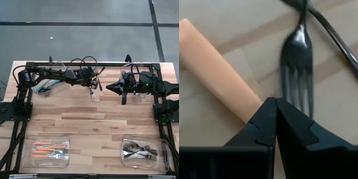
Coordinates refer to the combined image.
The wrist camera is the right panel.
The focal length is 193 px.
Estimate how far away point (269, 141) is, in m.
0.060
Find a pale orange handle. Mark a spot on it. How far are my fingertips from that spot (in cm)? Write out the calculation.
Where the fingertips would meet: pixel (276, 107), depth ≈ 11.0 cm
Pale orange handle: pixel (213, 69), depth ≈ 10.2 cm
Ahead = object depth - fingertip depth = 10.2 - 11.0 = -0.8 cm
Right of the fingertips ≈ -3.4 cm
Down from the fingertips ≈ -2.1 cm
Distance = sqrt(ahead^2 + right^2 + down^2) = sqrt((-0.8)^2 + (-3.4)^2 + (-2.1)^2) = 4.1 cm
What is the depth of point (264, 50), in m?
0.119
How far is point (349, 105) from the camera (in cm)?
12.5
